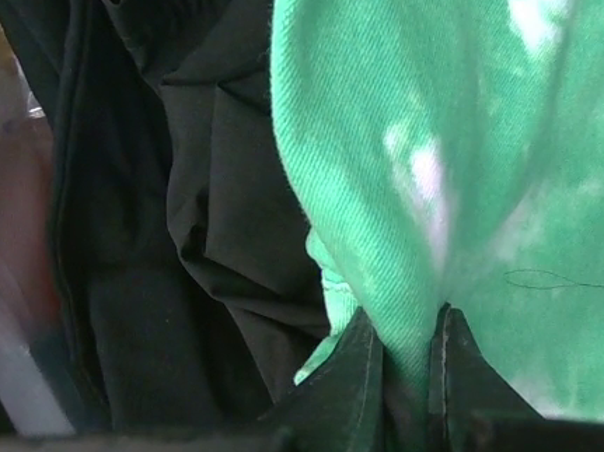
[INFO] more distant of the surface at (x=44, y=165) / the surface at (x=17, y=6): The surface at (x=44, y=165).
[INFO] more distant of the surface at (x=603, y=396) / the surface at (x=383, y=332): The surface at (x=603, y=396).
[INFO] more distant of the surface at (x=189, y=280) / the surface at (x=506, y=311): The surface at (x=189, y=280).
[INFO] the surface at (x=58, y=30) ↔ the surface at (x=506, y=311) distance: 15 centimeters.
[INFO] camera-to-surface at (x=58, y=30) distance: 19 centimeters.
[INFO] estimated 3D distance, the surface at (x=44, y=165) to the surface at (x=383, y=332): 17 centimeters.
